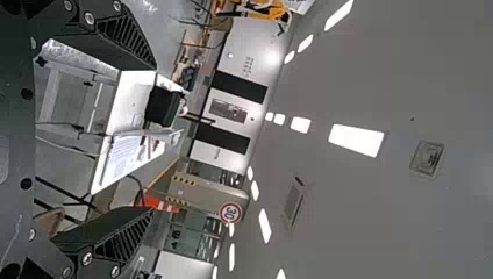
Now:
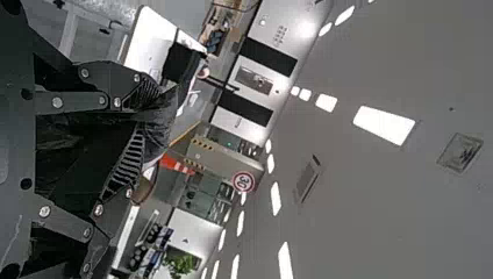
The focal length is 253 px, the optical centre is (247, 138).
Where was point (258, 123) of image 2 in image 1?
[237, 152]
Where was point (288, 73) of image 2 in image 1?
[261, 100]
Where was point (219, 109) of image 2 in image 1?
[196, 143]
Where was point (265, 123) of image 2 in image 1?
[244, 151]
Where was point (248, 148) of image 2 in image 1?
[230, 178]
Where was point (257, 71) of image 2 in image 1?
[230, 101]
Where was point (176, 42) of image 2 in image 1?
[155, 86]
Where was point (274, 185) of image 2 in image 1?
[262, 212]
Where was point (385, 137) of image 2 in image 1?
[359, 151]
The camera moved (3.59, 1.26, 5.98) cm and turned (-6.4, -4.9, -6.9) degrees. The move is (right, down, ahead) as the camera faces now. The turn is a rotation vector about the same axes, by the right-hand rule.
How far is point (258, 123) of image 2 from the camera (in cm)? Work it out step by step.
In image 1: (237, 152)
Lens distortion: small
Without the rotation = (237, 152) rotated by (6.4, 4.9, 6.9) degrees = (259, 124)
Disparity in x = 259 - 258 = 1 px, too small to triangulate
Depth by eye ≈ 970.6 cm
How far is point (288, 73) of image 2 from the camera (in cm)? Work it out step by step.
In image 1: (261, 100)
Lens distortion: small
Without the rotation = (261, 100) rotated by (6.4, 4.9, 6.9) degrees = (290, 73)
Disparity in x = 290 - 288 = 2 px, too small to triangulate
Depth by eye ≈ 922.1 cm
